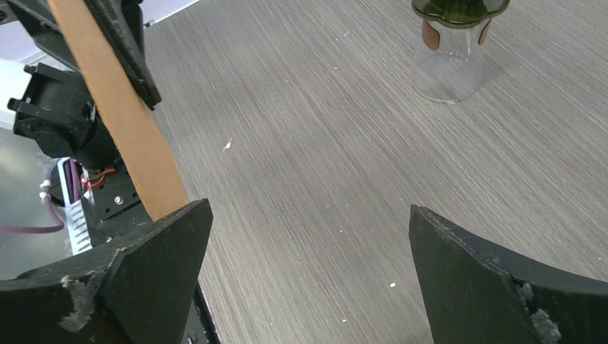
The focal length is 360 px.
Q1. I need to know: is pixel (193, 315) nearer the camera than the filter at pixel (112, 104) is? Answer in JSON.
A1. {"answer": false}

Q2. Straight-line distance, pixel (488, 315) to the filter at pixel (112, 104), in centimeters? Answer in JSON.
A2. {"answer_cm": 13.9}

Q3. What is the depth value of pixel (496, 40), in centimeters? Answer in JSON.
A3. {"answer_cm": 47.7}

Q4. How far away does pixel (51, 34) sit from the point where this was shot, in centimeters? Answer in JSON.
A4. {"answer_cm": 17.8}

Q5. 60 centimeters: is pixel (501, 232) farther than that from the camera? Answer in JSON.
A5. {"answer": false}

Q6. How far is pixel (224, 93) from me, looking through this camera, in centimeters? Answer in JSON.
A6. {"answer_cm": 54.0}

